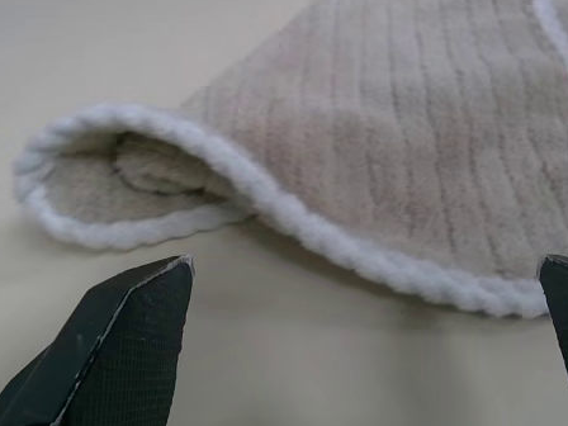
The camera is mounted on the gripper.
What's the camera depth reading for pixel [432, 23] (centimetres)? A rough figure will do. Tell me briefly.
Estimated at 23 centimetres.
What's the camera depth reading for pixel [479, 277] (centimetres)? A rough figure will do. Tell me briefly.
Estimated at 14 centimetres.
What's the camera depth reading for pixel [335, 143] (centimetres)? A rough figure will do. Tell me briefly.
Estimated at 17 centimetres.
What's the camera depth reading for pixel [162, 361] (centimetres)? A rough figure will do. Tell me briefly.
Estimated at 8 centimetres.
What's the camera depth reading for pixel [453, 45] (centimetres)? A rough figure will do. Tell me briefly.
Estimated at 21 centimetres.
